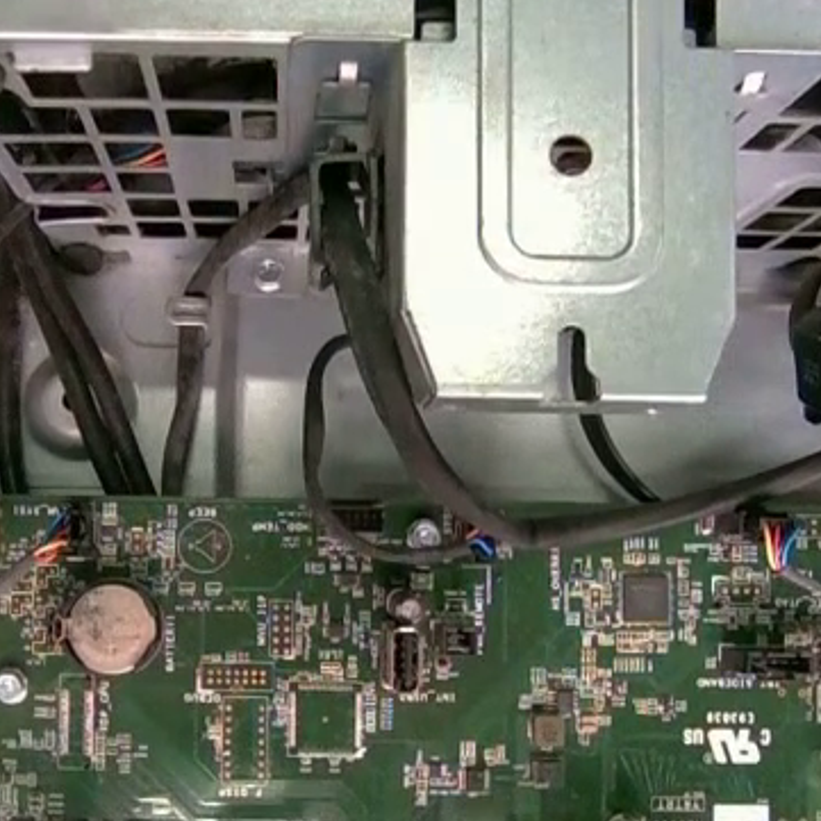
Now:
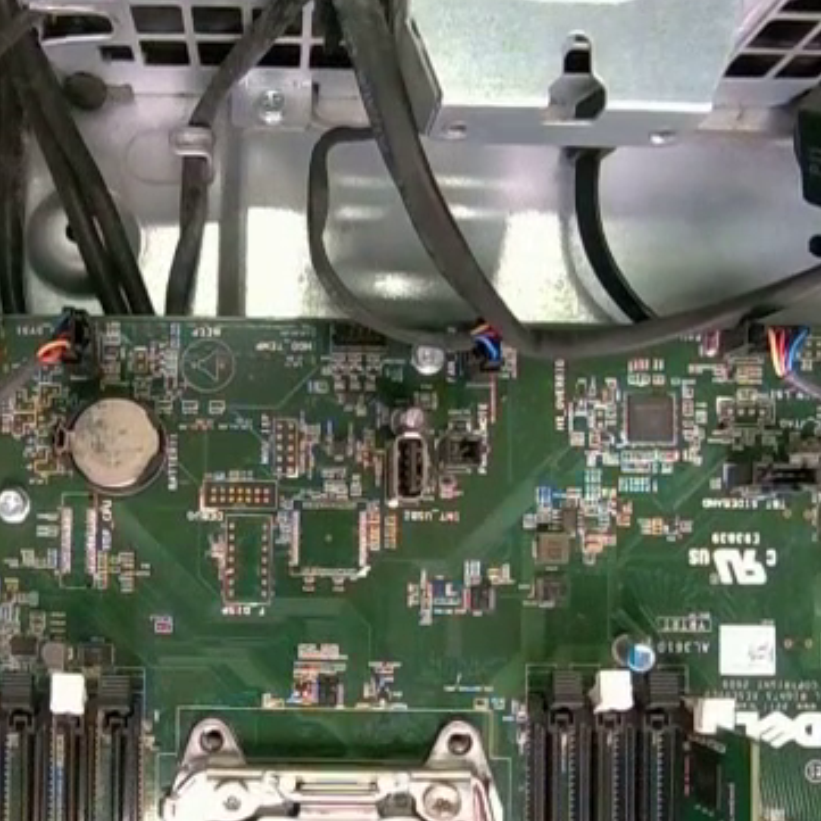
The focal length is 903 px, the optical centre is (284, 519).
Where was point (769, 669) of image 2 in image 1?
out of view
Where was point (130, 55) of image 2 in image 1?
[127, 231]
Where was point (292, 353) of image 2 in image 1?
[288, 534]
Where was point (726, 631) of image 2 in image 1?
[720, 810]
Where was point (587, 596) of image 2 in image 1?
[582, 777]
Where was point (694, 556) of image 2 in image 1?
[689, 735]
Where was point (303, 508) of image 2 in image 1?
[299, 690]
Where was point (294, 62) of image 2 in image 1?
[290, 236]
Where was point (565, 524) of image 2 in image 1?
[560, 705]
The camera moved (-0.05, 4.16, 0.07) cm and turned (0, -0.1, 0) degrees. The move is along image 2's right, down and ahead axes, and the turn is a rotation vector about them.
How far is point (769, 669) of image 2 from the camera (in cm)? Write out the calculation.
Same point in image 1: out of view, so can't triangulate
Depth by eye ≈ 20.5 cm
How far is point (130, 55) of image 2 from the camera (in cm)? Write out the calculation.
Same point in image 1: (127, 231)
Lens distortion: small
Without the rotation = (127, 231) rotated by (0, 0.1, 0) degrees = (129, 231)
Shift in y = 231 - 55 = 176 px
Pixels from centre = 231 - 519 = -288 px
Depth = (focal length * move down - pixels from centre * move ahead) / shift = (903 * 4.16 - (-288) * 0.07) / 176 = (3756.48 - (-20.16)) / 176 = 3776.64 / 176 = 21.5 cm
